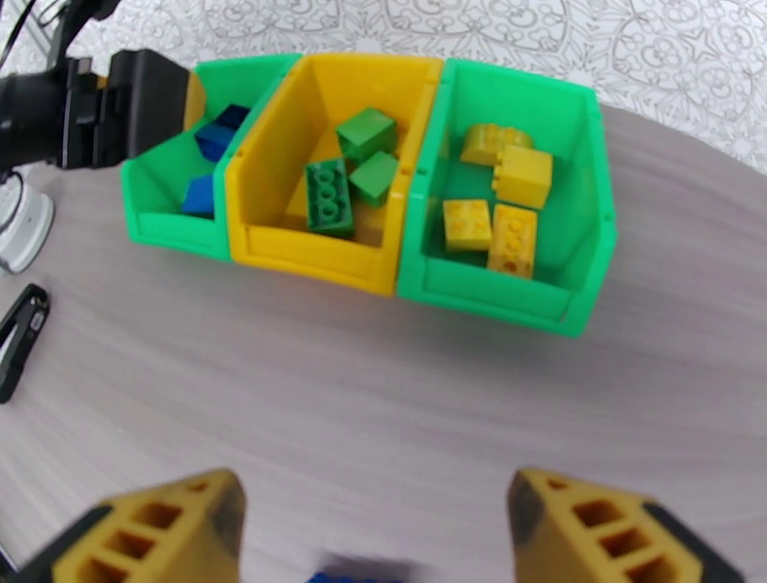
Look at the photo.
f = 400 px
If the robot picked up the yellow bin at (326, 89), would it need to carry it left or right to reach the green plastic bin at (557, 112)? Answer in JSON. -> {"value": "right"}
is the claw on the left of the blue lego at (197, 203)? Answer in JSON. -> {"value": false}
In the picture, is the blue lego at (197, 203) further left or further right than the green brick at (371, 178)? Answer in JSON. -> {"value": "left"}
Picture-wise, is the blue lego at (197, 203) up or down from the yellow bin at (326, 89)? Answer in JSON. -> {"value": "down"}
Can you tell me whether moving the gripper 30 inches forward would leave its fingertips short of the yellow bin at (326, 89)? Answer in JSON. -> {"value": false}
As seen in the frame, should the yellow bin at (326, 89) be carried up or down to reach the green brick at (371, 178)? Answer in JSON. -> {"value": "down"}
Vertical direction only, in the image: which way is the blue lego at (197, 203) from the green plastic bin at (557, 112), up or down? Answer in JSON. -> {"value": "down"}
